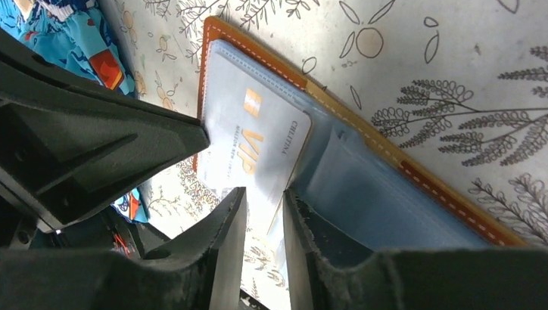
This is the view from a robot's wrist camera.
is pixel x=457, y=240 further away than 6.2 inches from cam no
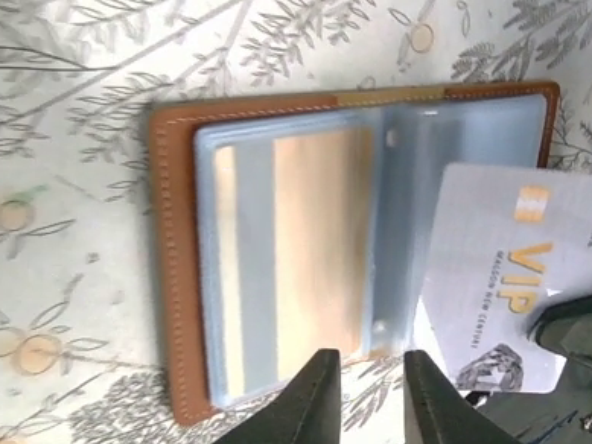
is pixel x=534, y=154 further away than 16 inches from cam no
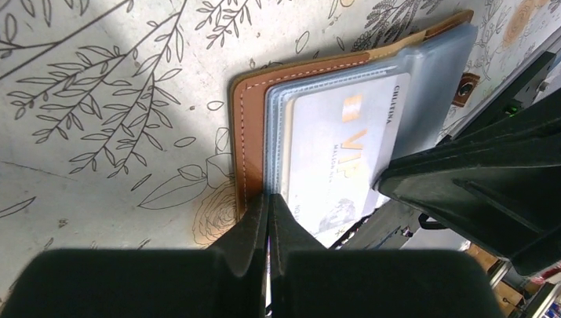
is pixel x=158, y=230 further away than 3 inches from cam yes
